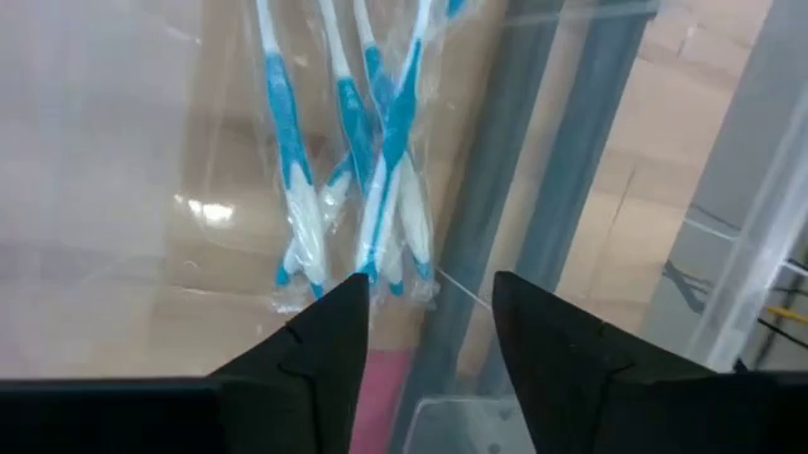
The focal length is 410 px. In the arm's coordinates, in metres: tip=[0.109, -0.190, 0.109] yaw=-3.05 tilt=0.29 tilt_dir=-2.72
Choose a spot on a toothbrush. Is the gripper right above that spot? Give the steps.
Toothbrush: pixel (296, 169)
Going straight down, the gripper lands at: (369, 210)
Error right in the picture ≈ -0.033 m
Error up in the picture ≈ 0.020 m
Picture right, in the arm's axes = (cos(yaw), sin(yaw)) = (cos(-3.05), sin(-3.05)) = (-0.996, -0.091)
Picture up, in the arm's axes = (-sin(yaw), cos(yaw)) = (0.091, -0.996)
Move = error right × picture right + error up × picture up = -0.033 × (-0.996, -0.091) + 0.020 × (0.091, -0.996) = (0.035, -0.017) m
New position = tip + move = (0.109, -0.190) + (0.035, -0.017) = (0.144, -0.207) m
Distance to move = √(0.035² + (-0.017)²) = 0.039 m
Lined up (within 0.02 m)? 0.039 ≥ 0.02, so no
